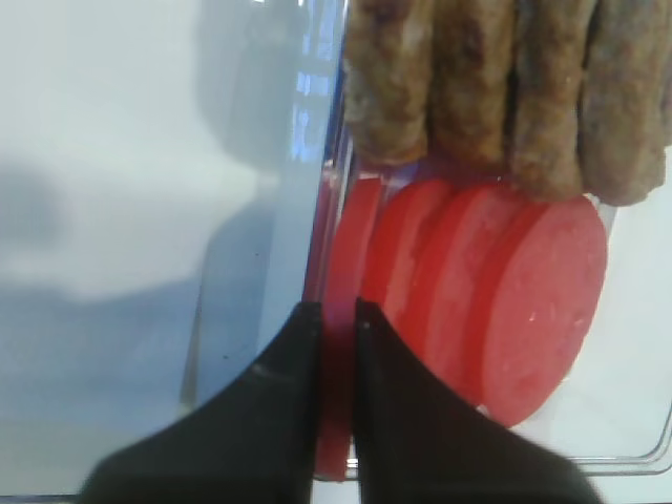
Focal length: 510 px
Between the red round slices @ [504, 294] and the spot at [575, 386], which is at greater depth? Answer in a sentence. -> Between the red round slices @ [504, 294] and the spot at [575, 386], the one lying at greater depth is the spot at [575, 386].
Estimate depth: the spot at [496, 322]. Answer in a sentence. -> Seen from the camera, the spot at [496, 322] lies at a depth of 0.154 m.
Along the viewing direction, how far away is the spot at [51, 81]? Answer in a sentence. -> Relative to the camera, the spot at [51, 81] sits at a depth of 0.147 m.
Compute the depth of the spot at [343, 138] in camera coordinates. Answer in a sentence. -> In camera coordinates, the spot at [343, 138] has a depth of 0.129 m.
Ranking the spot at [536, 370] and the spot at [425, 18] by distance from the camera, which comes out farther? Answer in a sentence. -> Out of the spot at [536, 370] and the spot at [425, 18], the one further from the camera is the spot at [536, 370].
